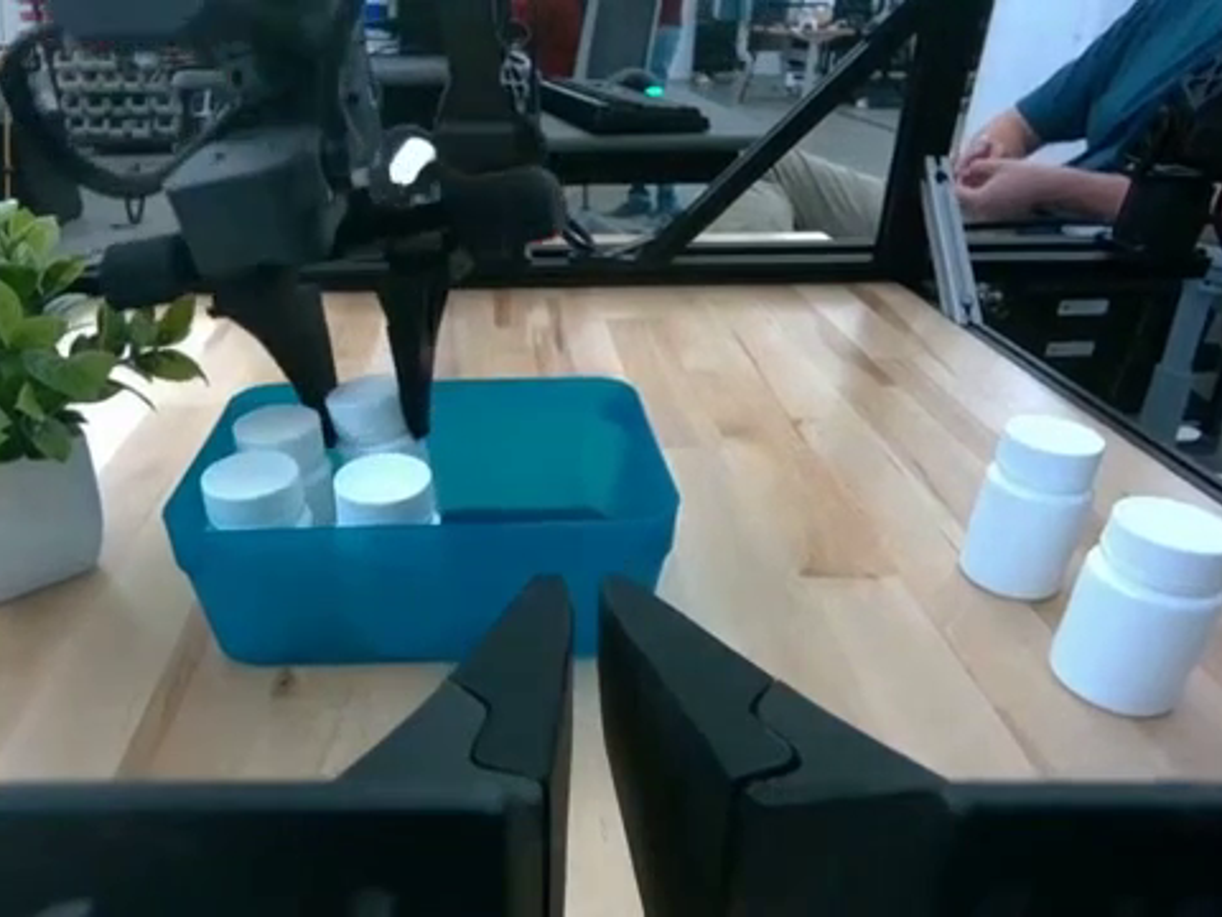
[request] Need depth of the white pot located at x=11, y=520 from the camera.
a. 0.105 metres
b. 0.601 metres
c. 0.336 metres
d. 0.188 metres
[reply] c
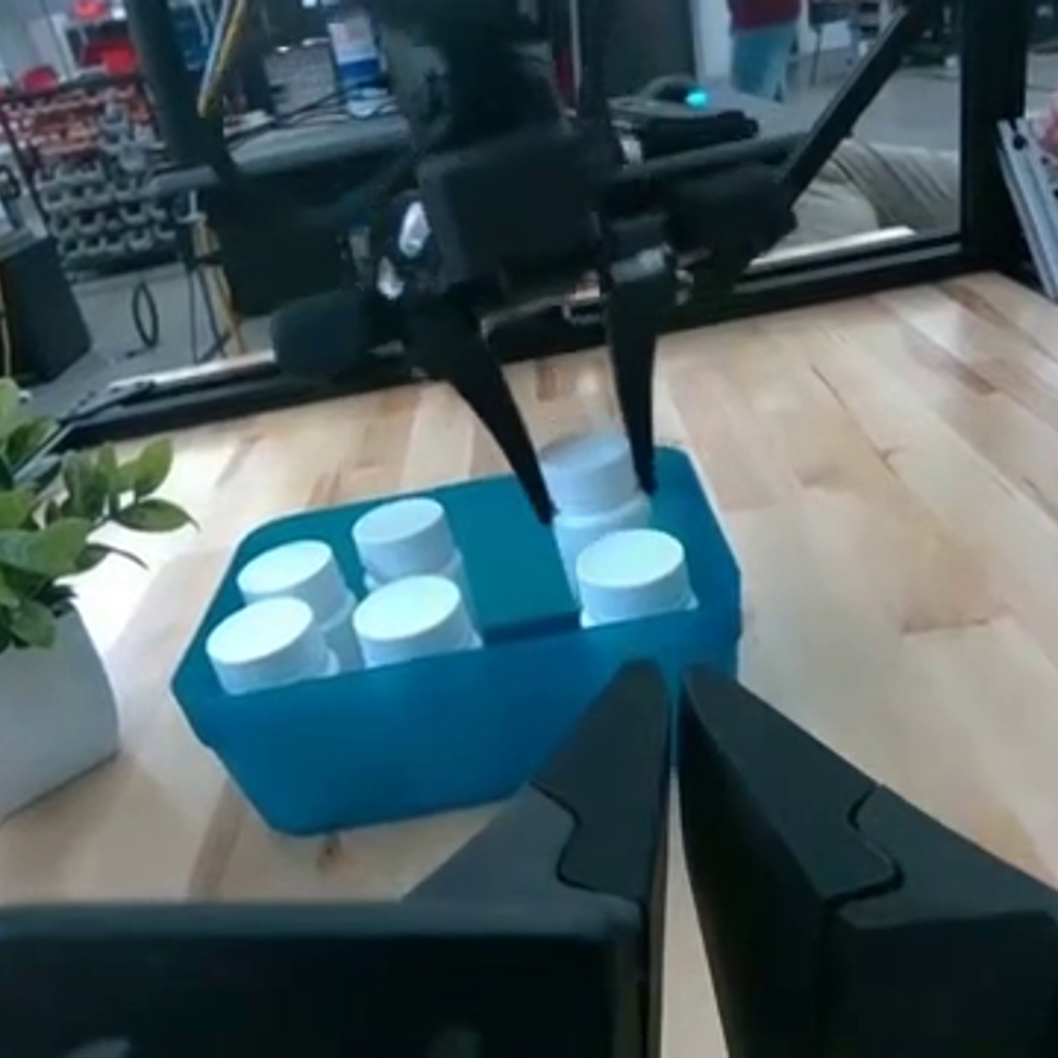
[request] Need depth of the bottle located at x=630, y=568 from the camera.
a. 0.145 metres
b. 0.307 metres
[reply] b
